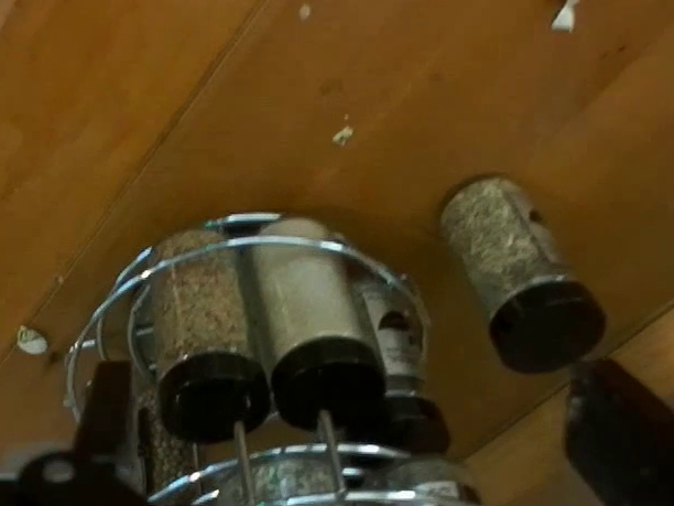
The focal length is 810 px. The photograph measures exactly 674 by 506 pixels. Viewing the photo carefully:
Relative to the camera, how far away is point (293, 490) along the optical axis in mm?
250

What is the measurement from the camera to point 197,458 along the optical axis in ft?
1.027

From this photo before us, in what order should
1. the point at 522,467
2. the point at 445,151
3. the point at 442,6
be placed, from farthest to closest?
the point at 522,467, the point at 445,151, the point at 442,6

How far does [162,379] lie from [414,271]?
0.554 ft

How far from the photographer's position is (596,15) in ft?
1.177

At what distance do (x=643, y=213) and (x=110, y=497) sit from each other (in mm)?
386

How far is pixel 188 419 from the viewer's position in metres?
0.298

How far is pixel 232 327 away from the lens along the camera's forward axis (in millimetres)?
311

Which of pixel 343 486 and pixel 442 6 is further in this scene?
pixel 442 6

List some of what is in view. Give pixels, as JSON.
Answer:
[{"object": "two-tier silvery wire rack", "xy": [238, 245]}]

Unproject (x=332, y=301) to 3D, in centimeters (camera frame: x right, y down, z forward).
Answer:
(-0.3, 1.9, 32.5)

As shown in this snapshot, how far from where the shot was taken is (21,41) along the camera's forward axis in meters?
0.302

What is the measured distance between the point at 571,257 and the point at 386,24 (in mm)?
180

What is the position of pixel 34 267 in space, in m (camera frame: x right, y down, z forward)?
(-0.144, 0.007, 0.370)

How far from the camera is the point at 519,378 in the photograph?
49.9cm

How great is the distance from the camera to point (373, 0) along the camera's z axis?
0.330 m

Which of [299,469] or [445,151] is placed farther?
[445,151]
